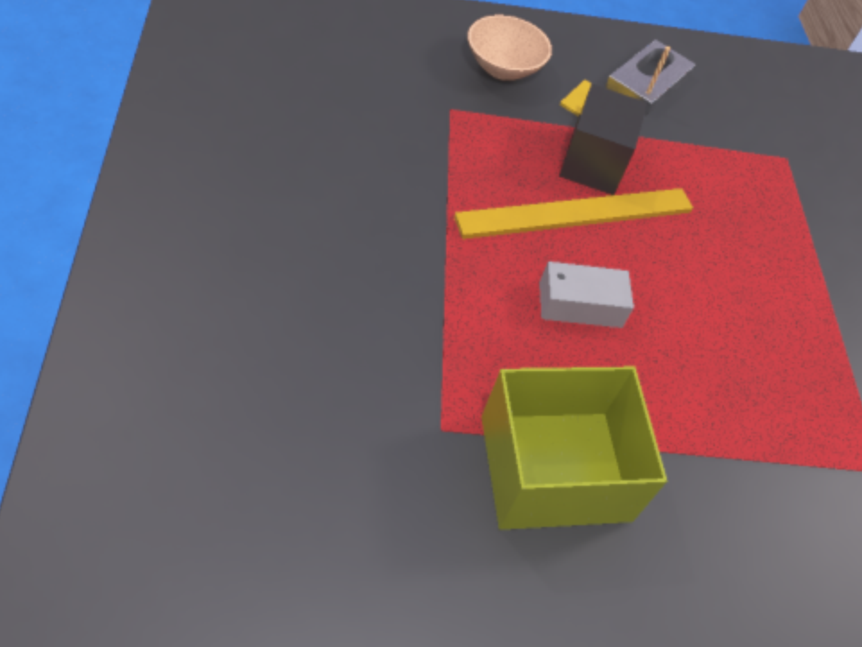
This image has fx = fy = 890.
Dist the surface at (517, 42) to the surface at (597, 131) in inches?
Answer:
7.1in.
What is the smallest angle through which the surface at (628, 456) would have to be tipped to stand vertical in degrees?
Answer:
0 degrees.
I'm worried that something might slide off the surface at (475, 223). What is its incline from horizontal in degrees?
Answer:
1 degree.
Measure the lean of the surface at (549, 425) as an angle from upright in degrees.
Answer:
88 degrees.
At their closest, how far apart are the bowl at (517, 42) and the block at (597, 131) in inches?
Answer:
2.4in.
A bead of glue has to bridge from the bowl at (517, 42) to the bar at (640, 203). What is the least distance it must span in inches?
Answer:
5.7in.
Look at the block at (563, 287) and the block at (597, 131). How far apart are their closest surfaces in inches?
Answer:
4.3in.
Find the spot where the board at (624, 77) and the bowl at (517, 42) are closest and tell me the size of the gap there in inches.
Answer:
2.6in.
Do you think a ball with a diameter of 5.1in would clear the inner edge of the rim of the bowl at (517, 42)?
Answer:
Nope.
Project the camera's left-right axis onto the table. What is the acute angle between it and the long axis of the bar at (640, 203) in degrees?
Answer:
16 degrees.
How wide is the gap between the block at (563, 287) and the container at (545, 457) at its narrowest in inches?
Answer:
3.1in.
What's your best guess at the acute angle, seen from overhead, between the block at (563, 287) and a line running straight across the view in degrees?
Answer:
1 degree.
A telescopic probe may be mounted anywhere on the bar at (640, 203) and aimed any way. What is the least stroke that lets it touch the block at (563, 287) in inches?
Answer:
2.1in.
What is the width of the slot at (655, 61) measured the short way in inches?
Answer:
1.0in.
